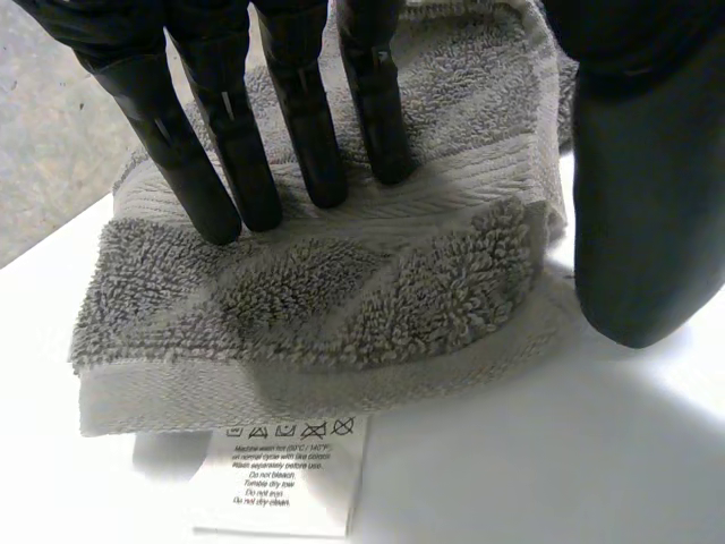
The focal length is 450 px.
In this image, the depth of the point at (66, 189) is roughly 22 inches.
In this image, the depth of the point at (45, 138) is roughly 21 inches.
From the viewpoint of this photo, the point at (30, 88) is 20 inches away.
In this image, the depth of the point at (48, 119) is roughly 21 inches.
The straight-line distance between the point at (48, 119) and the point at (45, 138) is 1 inch.
